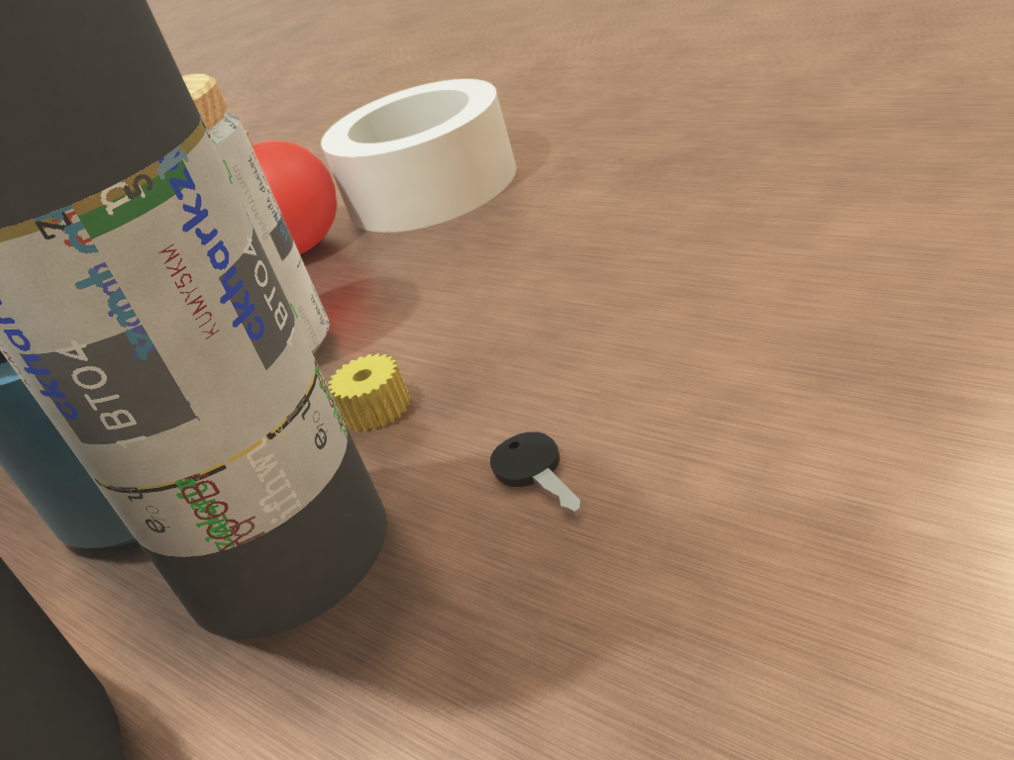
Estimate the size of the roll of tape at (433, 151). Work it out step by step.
Actual span: about 10.3 cm
Opposite edges: (337, 184), (505, 128)
Span in the image = sqrt((505 - 337)^2 + (184 - 128)^2) = 177 px
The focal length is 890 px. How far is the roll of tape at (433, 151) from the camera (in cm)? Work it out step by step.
Distance from the camera = focal length * actual span / span in the image = 890 * 10.3 / 177 = 51.8 cm
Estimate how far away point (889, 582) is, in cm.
24.4
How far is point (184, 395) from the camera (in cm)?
23.6
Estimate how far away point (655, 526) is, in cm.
28.3
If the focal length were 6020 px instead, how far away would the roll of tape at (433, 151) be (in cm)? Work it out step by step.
Distance from the camera = focal length * actual span / span in the image = 6020 * 10.3 / 177 = 350.3 cm
